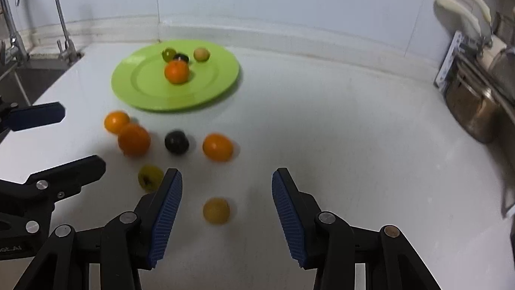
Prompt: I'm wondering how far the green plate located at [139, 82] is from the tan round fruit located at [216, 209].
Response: roughly 0.260 m

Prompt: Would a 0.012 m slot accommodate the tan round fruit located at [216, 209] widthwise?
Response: no

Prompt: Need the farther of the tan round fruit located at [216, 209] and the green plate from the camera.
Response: the green plate

